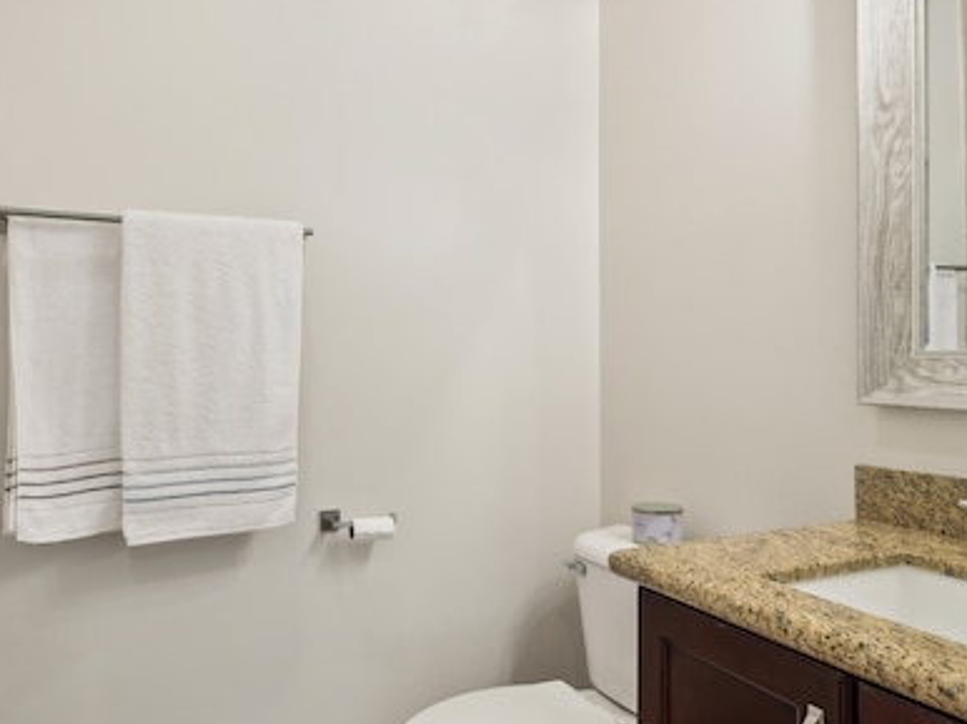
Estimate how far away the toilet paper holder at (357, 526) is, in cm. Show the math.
Edge pixels: (318, 521), (396, 528)
True span ≈ 18.6 cm
Span in the image = √((396 − 318)² + (528 − 521)²) = 78 px
Focal length ≈ 780 px
Distance = focal length × true span ÷ span in the image = 780 × 18.6 ÷ 78 = 186.0 cm
